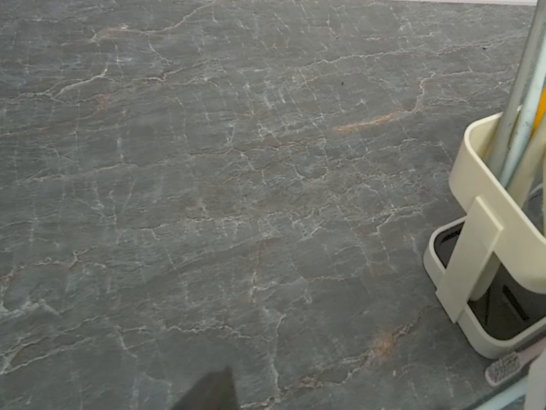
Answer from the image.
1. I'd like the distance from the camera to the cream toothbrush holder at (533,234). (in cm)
18 cm
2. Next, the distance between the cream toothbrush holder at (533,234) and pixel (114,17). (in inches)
17 in
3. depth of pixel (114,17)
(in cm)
46 cm
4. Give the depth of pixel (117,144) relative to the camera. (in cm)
37 cm
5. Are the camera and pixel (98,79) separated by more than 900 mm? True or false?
false
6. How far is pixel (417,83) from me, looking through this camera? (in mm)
395 mm
